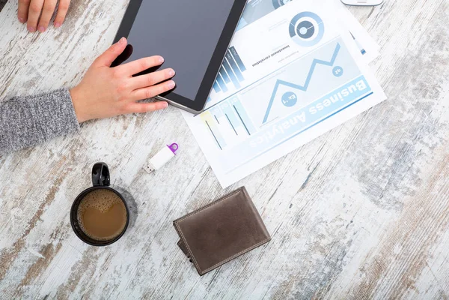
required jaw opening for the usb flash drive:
2.0 cm
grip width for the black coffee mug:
8.4 cm
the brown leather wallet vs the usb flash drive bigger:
the brown leather wallet
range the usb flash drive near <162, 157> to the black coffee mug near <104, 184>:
8.9 cm
